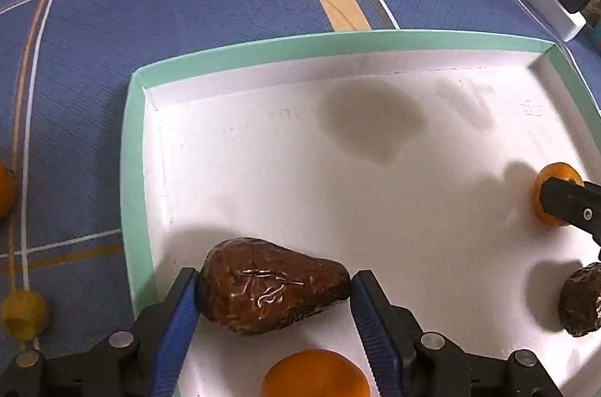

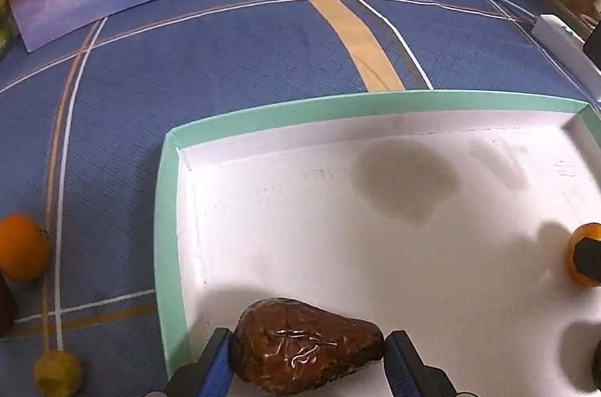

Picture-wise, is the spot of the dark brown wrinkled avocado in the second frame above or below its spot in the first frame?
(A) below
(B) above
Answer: (A)
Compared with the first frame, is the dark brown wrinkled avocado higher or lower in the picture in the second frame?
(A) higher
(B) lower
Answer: (B)
